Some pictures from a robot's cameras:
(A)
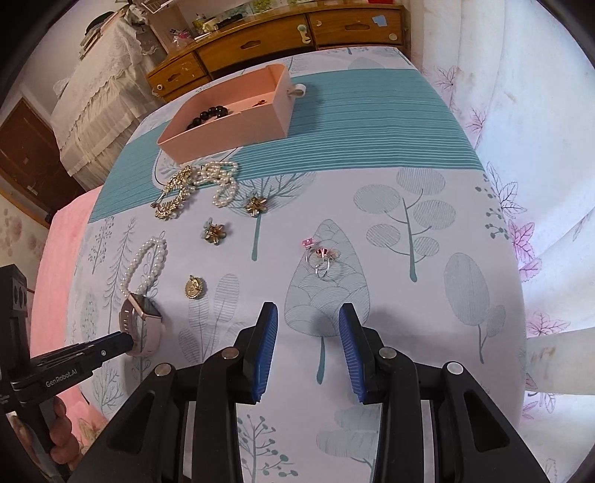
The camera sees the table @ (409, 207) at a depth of 17 cm.
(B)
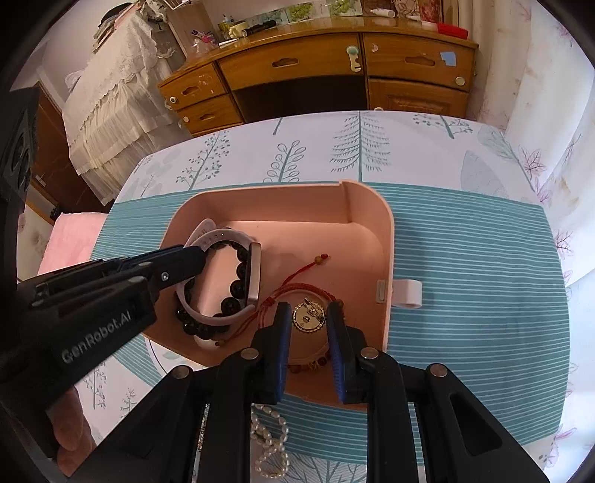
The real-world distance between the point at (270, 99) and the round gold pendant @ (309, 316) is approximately 84 cm.
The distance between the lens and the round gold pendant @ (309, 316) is 16 cm.
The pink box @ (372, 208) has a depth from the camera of 15 cm.
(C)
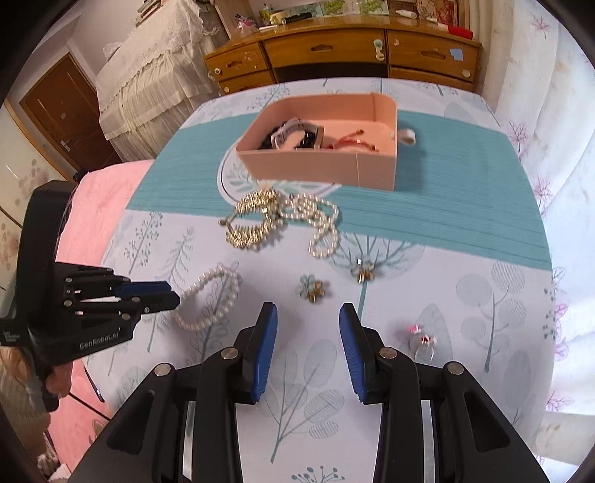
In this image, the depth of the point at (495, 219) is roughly 18 cm.
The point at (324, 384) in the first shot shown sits 13 cm from the camera.
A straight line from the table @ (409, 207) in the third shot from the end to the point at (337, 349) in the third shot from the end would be 12 cm long.
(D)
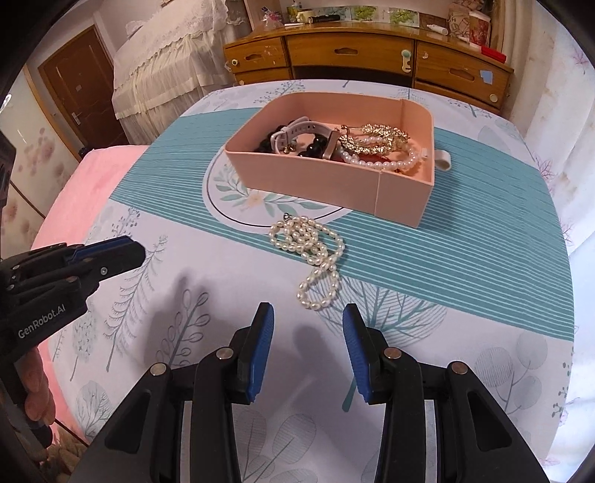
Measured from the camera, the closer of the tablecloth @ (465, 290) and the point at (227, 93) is the tablecloth @ (465, 290).
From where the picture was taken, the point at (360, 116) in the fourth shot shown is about 22 cm away.
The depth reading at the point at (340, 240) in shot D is 17 cm.
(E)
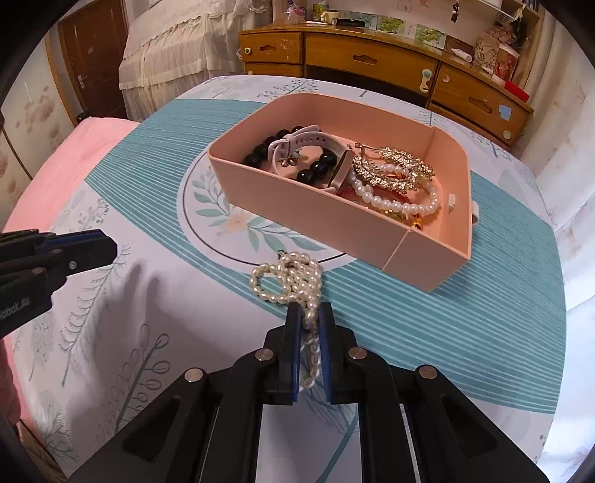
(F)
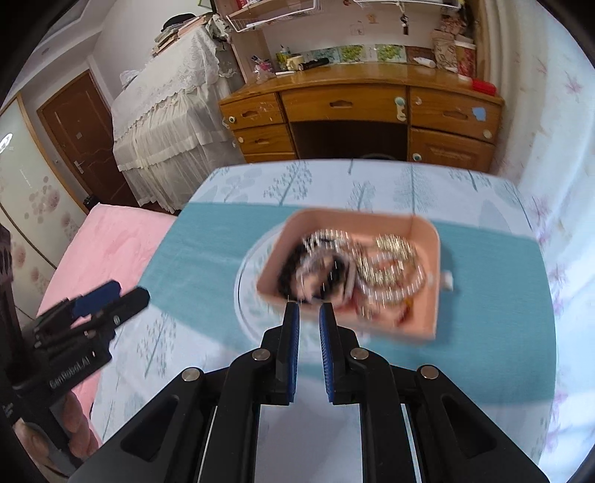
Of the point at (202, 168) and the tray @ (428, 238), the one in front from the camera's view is the tray @ (428, 238).
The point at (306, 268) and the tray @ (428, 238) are 12 cm apart.
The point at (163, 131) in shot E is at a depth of 25 cm.
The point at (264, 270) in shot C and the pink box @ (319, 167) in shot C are 12 cm apart.
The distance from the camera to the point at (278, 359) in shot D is 14 cm.
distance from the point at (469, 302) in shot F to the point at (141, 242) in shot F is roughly 84 cm
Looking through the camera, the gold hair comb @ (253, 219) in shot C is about 24 cm away.
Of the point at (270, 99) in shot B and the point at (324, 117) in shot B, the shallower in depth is the point at (324, 117) in shot B.
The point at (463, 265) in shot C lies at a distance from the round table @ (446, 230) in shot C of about 4 cm.
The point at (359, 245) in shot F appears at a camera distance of 22 cm.
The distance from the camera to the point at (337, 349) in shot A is 14 cm.
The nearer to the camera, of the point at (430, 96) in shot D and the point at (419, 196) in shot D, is the point at (419, 196) in shot D.
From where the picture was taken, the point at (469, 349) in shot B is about 12 cm away.
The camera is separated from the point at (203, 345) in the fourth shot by 15 cm.
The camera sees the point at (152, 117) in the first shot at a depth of 42 cm.
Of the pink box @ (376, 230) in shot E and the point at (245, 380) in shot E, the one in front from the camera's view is the point at (245, 380) in shot E.
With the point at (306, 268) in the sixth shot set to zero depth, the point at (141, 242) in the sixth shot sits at 40 cm.
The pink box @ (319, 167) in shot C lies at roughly 22 cm from the camera.
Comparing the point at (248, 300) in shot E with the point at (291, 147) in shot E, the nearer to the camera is the point at (248, 300) in shot E.
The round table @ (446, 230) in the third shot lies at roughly 19 cm from the camera.
